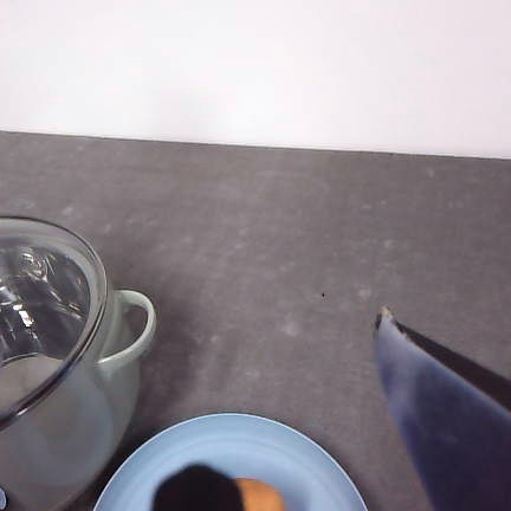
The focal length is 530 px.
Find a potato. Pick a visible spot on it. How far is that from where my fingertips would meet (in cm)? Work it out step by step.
Where the fingertips would meet: pixel (188, 328), depth ≈ 13.4 cm
Potato: pixel (258, 495), depth ≈ 35.4 cm
Ahead = object depth - fingertip depth = 35.4 - 13.4 = 22.0 cm
Right of the fingertips ≈ 4.6 cm
Down from the fingertips ≈ 15.2 cm
Distance = sqrt(ahead^2 + right^2 + down^2) = sqrt(22.0^2 + 4.6^2 + 15.2^2) = 27.1 cm
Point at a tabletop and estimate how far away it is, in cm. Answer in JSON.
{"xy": [299, 250], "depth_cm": 61.4}
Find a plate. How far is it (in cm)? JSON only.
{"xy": [157, 476], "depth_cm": 41.8}
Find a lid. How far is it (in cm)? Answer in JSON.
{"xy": [25, 299], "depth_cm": 50.3}
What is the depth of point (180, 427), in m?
0.433
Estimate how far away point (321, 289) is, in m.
0.562
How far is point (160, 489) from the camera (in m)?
0.412
